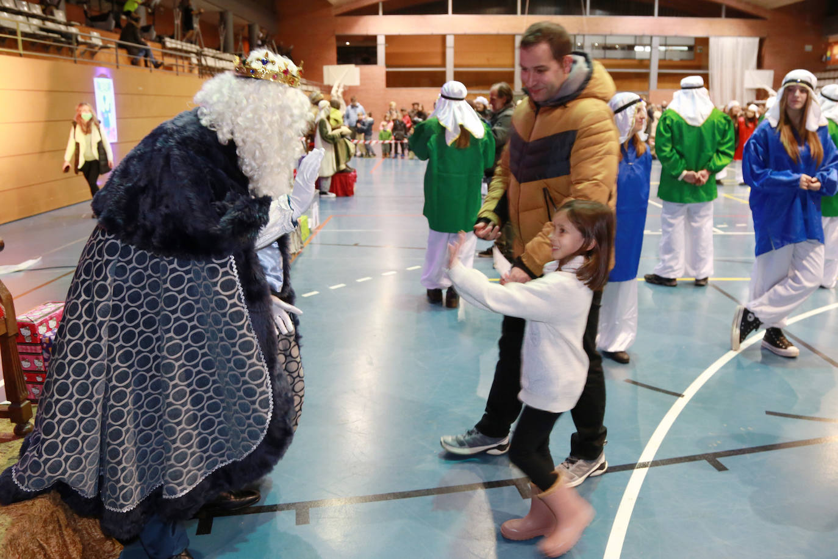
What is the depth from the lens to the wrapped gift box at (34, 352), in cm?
303.7
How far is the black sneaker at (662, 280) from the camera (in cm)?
616.8
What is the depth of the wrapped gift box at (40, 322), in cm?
307.2
